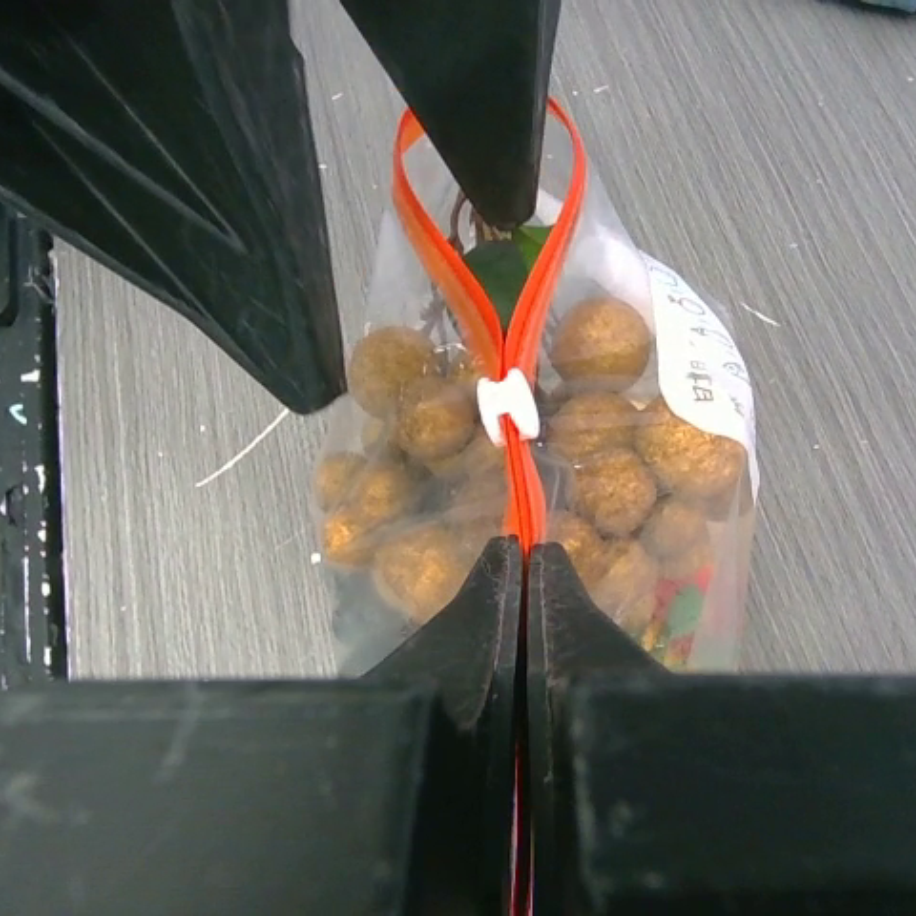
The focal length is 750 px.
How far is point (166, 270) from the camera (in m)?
0.133
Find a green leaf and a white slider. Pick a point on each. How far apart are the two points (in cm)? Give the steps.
Green leaf: at (497, 262), depth ≈ 20.4 cm
White slider: at (500, 399), depth ≈ 15.8 cm
Gap across the image ≈ 4.2 cm
Depth gap = 20.4 − 15.8 = 4.6 cm
Total distance = √(gap across the image² + depth gap²) = √(4.2² + 4.6²) = 6.2 cm
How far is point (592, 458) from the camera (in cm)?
17.7
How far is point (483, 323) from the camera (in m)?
0.178
